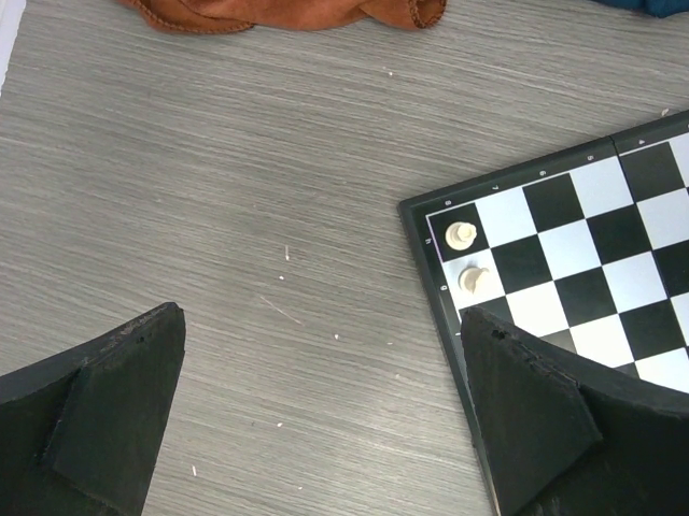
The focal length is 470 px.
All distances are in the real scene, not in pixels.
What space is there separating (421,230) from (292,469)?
0.608ft

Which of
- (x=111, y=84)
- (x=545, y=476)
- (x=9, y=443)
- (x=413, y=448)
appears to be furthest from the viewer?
(x=111, y=84)

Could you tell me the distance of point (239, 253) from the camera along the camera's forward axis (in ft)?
1.07

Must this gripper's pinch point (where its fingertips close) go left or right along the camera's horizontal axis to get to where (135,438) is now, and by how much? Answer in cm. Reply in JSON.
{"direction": "left", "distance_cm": 4.3}

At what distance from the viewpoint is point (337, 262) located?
1.057 feet

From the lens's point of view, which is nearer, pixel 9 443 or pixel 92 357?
pixel 9 443

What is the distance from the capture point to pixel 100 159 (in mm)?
334

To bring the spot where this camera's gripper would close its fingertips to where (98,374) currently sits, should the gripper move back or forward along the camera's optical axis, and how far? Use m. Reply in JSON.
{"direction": "back", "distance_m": 0.057}

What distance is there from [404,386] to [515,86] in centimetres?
21.8

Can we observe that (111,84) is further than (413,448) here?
Yes

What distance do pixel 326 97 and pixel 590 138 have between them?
0.18m

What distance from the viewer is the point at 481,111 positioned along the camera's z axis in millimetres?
322

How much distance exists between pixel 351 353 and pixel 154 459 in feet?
0.67

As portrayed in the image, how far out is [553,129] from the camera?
12.56 inches

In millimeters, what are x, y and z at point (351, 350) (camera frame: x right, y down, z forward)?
(5, 64, 319)

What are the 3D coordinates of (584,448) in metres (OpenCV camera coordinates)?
(0.040, 0.032, 0.078)

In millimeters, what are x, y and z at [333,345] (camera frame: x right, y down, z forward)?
(-8, 60, 320)

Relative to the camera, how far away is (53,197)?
1.096 feet

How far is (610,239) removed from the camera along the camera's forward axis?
0.30 meters

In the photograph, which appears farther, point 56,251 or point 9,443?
point 56,251

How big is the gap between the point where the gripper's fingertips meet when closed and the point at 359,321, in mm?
173

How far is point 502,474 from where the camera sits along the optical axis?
0.12 m

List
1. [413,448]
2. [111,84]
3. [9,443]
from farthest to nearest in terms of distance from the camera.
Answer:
[111,84] > [413,448] > [9,443]

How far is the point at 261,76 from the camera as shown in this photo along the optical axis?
0.33 m

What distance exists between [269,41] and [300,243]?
0.483 feet

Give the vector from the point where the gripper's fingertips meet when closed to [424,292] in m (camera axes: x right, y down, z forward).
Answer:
(0.062, 0.005, 0.169)

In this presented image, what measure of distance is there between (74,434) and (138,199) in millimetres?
277
